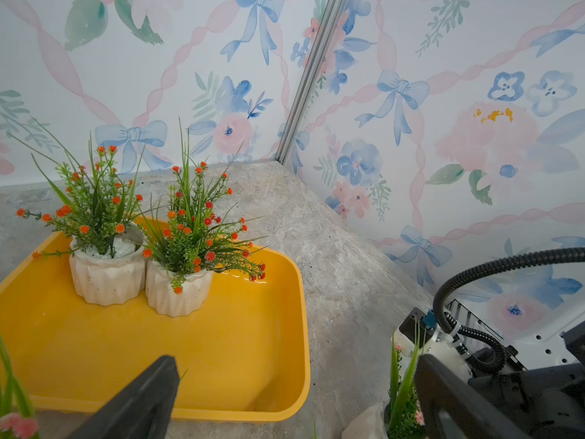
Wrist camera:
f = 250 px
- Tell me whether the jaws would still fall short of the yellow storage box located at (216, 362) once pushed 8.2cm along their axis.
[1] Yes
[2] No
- 1
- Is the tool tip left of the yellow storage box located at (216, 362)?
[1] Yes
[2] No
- 2
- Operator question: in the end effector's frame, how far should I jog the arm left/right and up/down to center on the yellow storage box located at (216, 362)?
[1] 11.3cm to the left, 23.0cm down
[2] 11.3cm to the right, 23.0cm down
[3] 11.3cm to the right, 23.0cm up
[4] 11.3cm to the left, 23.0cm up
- 1
